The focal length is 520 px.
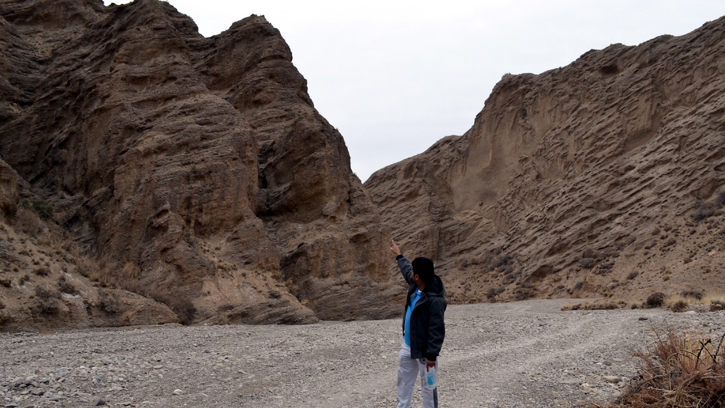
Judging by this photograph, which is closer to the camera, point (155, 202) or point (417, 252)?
point (155, 202)

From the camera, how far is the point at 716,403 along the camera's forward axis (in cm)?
514

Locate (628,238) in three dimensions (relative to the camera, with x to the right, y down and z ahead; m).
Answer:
(16.92, 2.21, 33.31)

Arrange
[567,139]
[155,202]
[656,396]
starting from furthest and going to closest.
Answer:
[567,139] > [155,202] > [656,396]

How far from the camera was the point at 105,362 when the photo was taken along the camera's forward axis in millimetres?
8914

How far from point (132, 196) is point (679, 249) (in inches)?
1090

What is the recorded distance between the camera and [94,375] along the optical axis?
26.2 ft

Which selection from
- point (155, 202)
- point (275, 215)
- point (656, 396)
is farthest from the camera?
point (275, 215)

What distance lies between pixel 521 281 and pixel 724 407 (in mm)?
33968

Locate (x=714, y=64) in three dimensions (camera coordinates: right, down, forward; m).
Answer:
(24.91, -9.91, 37.06)

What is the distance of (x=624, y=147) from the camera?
3959 cm

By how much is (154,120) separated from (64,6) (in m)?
14.5

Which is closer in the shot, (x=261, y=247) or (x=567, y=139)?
(x=261, y=247)

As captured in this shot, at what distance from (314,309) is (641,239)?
73.1 feet

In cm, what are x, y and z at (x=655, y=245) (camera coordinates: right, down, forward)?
(1730, 243, 3086)

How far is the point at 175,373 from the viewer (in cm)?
855

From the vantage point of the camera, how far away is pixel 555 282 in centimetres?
3547

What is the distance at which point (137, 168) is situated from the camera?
1948cm

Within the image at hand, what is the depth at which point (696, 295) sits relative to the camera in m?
21.8

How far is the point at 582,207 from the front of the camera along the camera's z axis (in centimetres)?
3847

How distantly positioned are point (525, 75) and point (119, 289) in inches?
1815

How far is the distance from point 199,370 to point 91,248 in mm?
12624

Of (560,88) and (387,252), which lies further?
(560,88)
